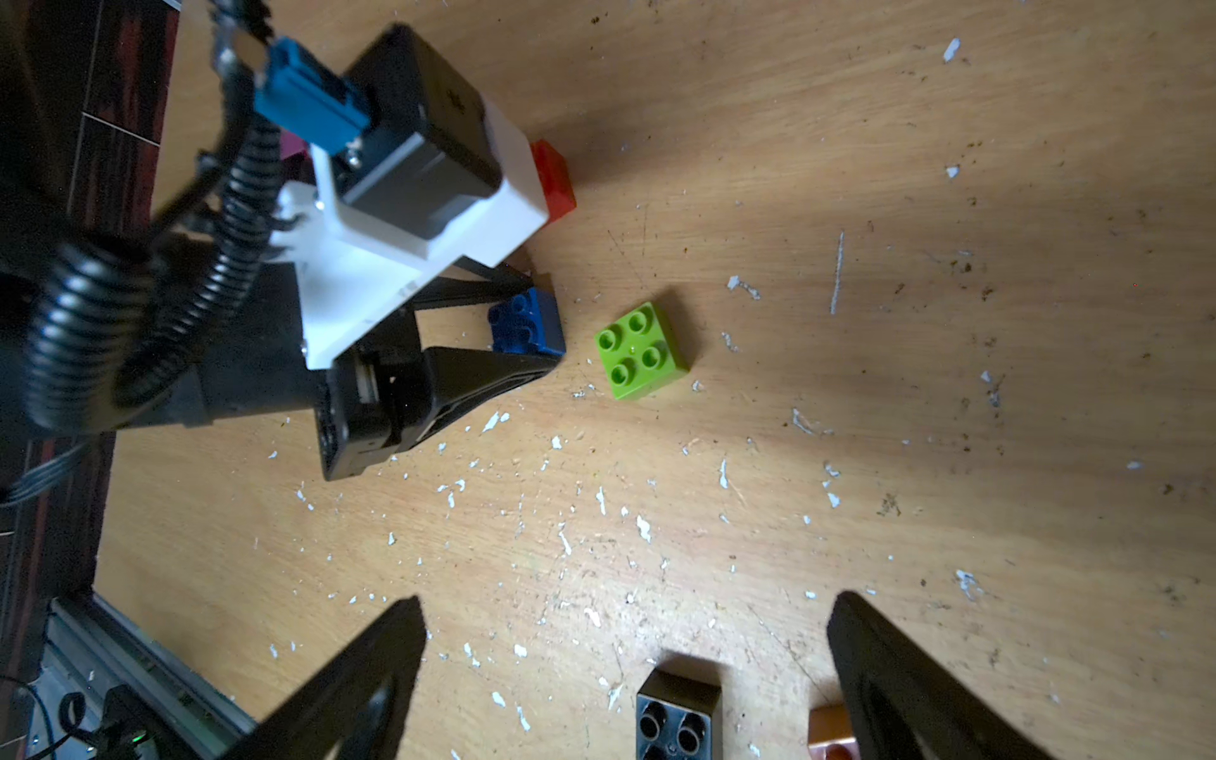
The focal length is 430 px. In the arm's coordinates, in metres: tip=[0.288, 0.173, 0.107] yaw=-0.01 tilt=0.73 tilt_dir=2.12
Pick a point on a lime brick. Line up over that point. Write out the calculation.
Lime brick: pixel (639, 352)
Where the gripper would land: (716, 531)
Error right in the picture ≈ -0.027 m
Error up in the picture ≈ 0.072 m
Picture right, in the arm's axes = (cos(yaw), sin(yaw)) = (cos(-0.01), sin(-0.01)) = (1.000, -0.010)
Picture up, in the arm's axes = (-sin(yaw), cos(yaw)) = (0.010, 1.000)
Move = error right · picture right + error up · picture up = -0.027 · (1.000, -0.010) + 0.072 · (0.010, 1.000) = (-0.026, 0.072) m
Goal = tip + move = (0.288, 0.173) + (-0.026, 0.072) = (0.262, 0.245) m
Distance to move = √((-0.026)² + 0.072²) = 0.077 m
Lined up before the move (within 0.02 m)? 0.077 ≥ 0.02, so no
